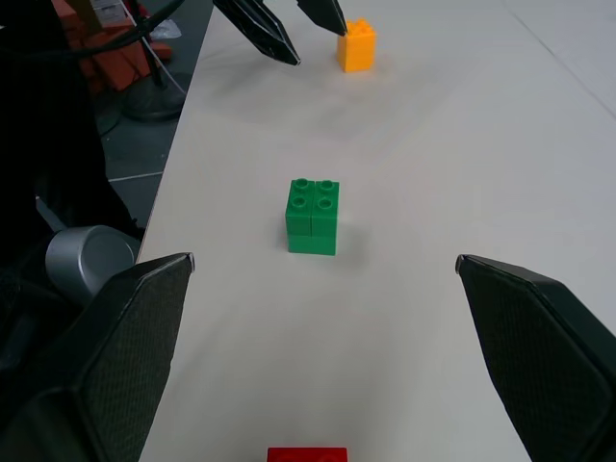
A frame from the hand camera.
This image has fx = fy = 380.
Determine the physical width of the orange-yellow cube @ 358,45. 37 mm.
distance from camera to the orange-yellow cube @ 358,45? 367 mm.
